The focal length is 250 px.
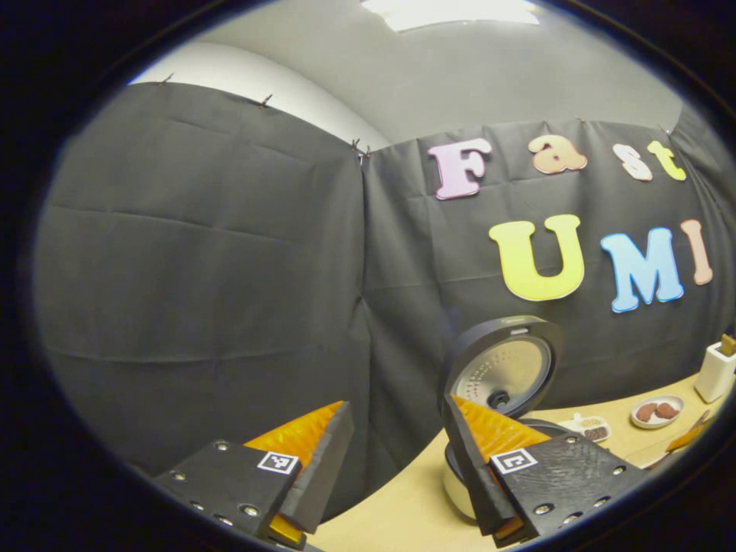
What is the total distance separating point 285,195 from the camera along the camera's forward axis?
0.803 meters

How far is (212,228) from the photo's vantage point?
579mm

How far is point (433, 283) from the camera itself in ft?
3.007

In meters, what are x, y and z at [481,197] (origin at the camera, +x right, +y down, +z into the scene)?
(0.444, -0.359, 0.850)

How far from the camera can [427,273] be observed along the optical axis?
93.1cm

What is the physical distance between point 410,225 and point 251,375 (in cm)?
85.9

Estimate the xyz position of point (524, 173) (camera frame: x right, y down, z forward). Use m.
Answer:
(0.621, -0.480, 0.761)

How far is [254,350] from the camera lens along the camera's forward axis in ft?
2.013

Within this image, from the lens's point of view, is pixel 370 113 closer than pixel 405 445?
No

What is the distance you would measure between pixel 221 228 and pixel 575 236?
1162mm

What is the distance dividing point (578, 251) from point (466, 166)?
0.615 meters

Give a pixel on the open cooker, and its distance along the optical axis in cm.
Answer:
(500, 368), 33.4 cm

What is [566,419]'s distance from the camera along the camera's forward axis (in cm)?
37.5

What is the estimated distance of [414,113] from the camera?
209.5 centimetres

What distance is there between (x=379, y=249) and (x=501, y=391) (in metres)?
0.816

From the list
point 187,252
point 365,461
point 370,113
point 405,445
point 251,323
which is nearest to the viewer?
point 187,252

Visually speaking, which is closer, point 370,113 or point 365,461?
point 365,461

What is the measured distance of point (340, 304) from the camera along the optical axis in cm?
91.5
